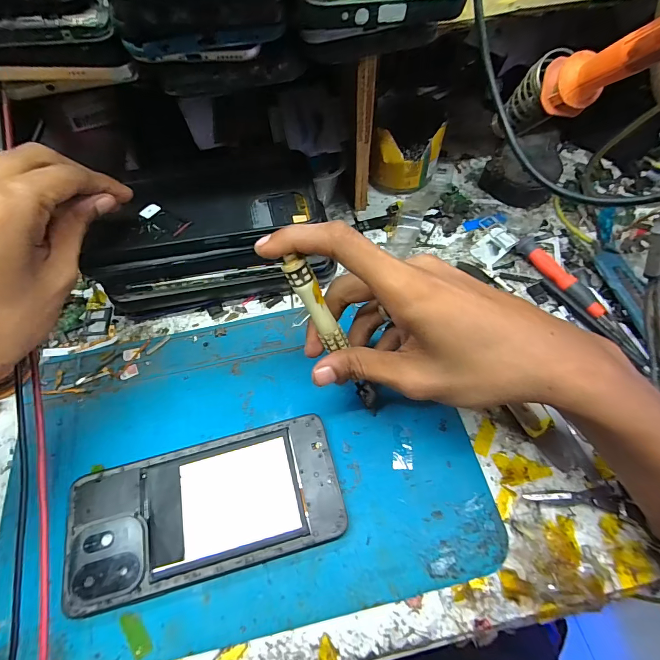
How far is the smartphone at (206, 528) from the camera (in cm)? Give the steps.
Edge pixels: (65, 552), (337, 475)
Actual span across the view ≈ 17.3 cm
Span in the image = √((337 - 65)² + (552 - 475)²) = 283 px
Focal length ≈ 370 px
Depth = focal length × actual span / span in the image = 370 × 17.3 / 283 = 22.6 cm
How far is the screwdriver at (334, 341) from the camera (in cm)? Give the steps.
Edge pixels: (288, 255), (372, 409)
Actual span across the view ≈ 10.3 cm
Span in the image = √((372 - 288)² + (409 - 255)²) = 175 px
Depth = focal length × actual span / span in the image = 370 × 10.3 / 175 = 21.8 cm
